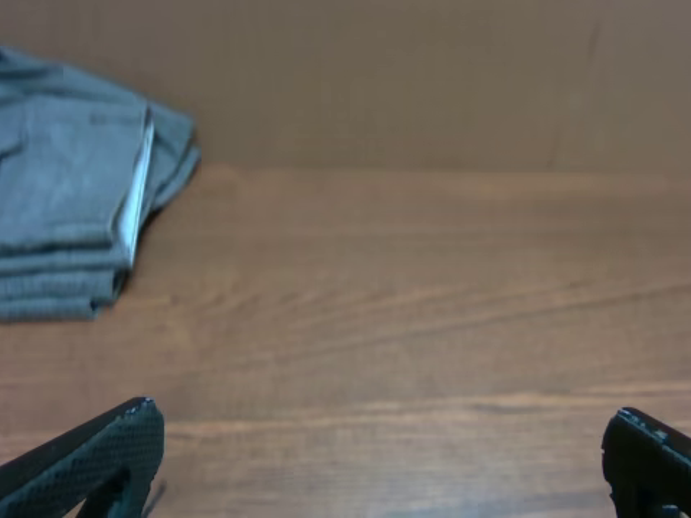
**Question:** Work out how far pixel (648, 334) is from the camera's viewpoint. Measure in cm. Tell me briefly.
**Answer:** From the viewpoint of this photo, pixel (648, 334) is 37.5cm away.

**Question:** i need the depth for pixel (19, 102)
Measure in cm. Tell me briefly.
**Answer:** The range from the camera to pixel (19, 102) is 47.6cm.

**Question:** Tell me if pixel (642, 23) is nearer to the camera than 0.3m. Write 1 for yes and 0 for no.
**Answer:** 0

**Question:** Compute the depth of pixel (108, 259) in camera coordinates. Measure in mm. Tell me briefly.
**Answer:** From the viewpoint of this photo, pixel (108, 259) is 369mm away.

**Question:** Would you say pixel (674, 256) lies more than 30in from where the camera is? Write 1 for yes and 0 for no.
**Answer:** 0

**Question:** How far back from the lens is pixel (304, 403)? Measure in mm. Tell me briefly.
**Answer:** Pixel (304, 403) lies at roughly 312mm from the camera.

